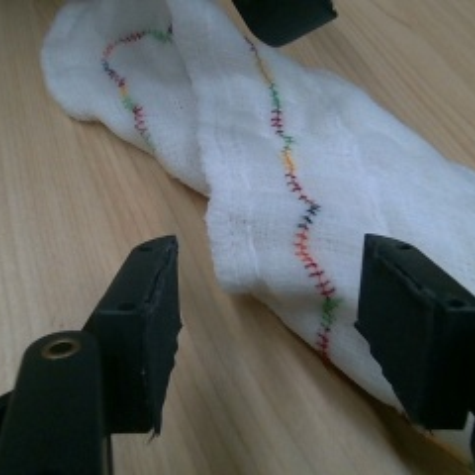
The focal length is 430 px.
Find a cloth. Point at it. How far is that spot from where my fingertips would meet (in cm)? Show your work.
Where the fingertips would meet: pixel (268, 270), depth ≈ 11.2 cm
Cloth: pixel (315, 173), depth ≈ 12.8 cm
Ahead = object depth - fingertip depth = 12.8 - 11.2 = 1.6 cm
Right of the fingertips ≈ 1.5 cm
Down from the fingertips ≈ -2.8 cm
Straight-line distance = √(ahead² + right² + down²) = √(1.6² + 1.5² + (-2.8)²) = 3.6 cm
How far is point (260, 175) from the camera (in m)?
0.127
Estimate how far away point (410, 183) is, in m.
0.126
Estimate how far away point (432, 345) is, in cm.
6.8
